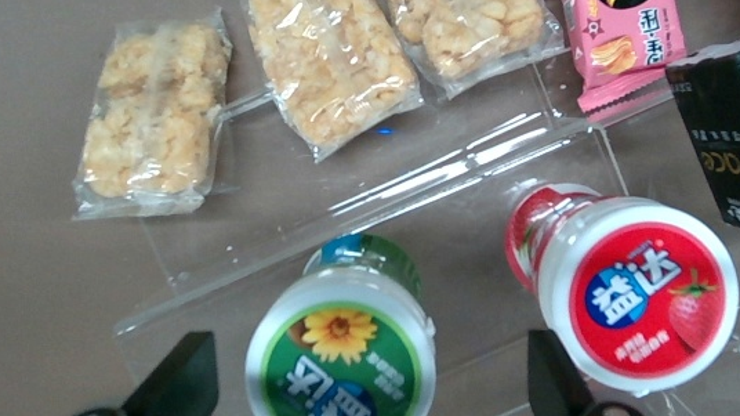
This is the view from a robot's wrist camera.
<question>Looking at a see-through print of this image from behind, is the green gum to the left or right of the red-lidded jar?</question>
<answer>right</answer>
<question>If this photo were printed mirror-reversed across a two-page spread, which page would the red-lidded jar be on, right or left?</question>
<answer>left</answer>
